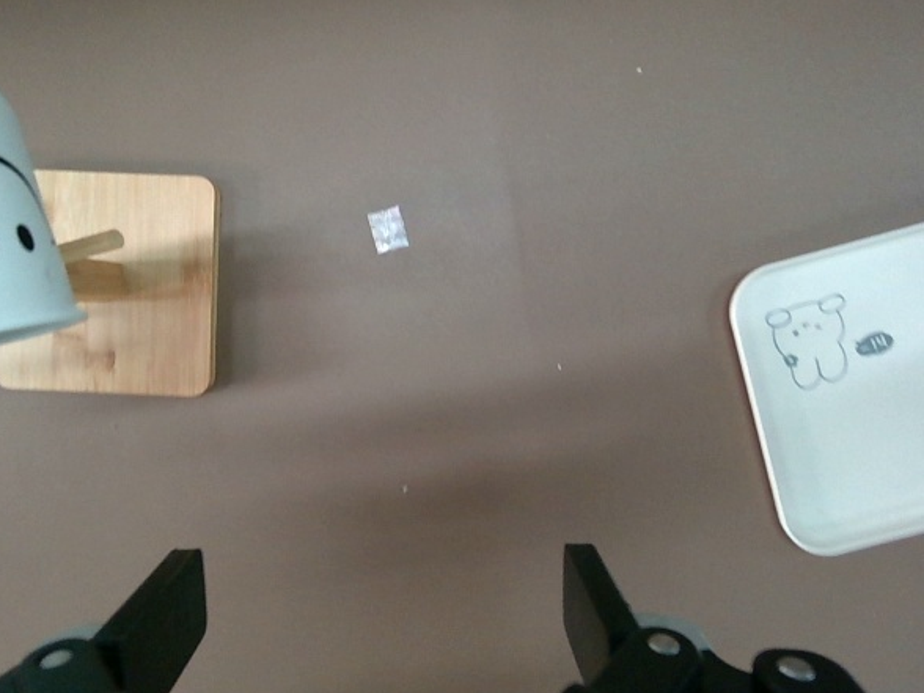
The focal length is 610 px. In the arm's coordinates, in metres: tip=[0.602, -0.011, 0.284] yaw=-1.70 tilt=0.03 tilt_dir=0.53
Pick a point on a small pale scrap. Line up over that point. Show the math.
Small pale scrap: pixel (387, 222)
Spot straight below the gripper: (419, 389)
Error right in the image ~ -0.022 m
Error up in the image ~ 0.122 m
Image right, in the arm's axes = (cos(yaw), sin(yaw)) = (cos(-1.70), sin(-1.70)) = (-0.129, -0.992)
Image up, in the arm's axes = (-sin(yaw), cos(yaw)) = (0.992, -0.129)
Move = error right * image right + error up * image up = -0.022 * (-0.129, -0.992) + 0.122 * (0.992, -0.129) = (0.124, 0.006) m
Goal = tip + move = (0.602, -0.011) + (0.124, 0.006) = (0.726, -0.005) m
Distance to move = sqrt(0.124**2 + 0.006**2) = 0.124 m
Lined up before moving (within 0.02 m)? 0.124 >= 0.02, so no
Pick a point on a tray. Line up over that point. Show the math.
Tray: pixel (827, 322)
Spot straight below the gripper: (419, 389)
Error right in the image ~ 0.302 m
Error up in the image ~ 0.044 m
Image right, in the arm's axes = (cos(yaw), sin(yaw)) = (cos(-1.70), sin(-1.70)) = (-0.129, -0.992)
Image up, in the arm's axes = (-sin(yaw), cos(yaw)) = (0.992, -0.129)
Move = error right * image right + error up * image up = 0.302 * (-0.129, -0.992) + 0.044 * (0.992, -0.129) = (0.005, -0.305) m
Goal = tip + move = (0.602, -0.011) + (0.005, -0.305) = (0.607, -0.316) m
Distance to move = sqrt(0.005**2 + (-0.305)**2) = 0.305 m
Lined up before moving (within 0.02 m)? 0.305 >= 0.02, so no
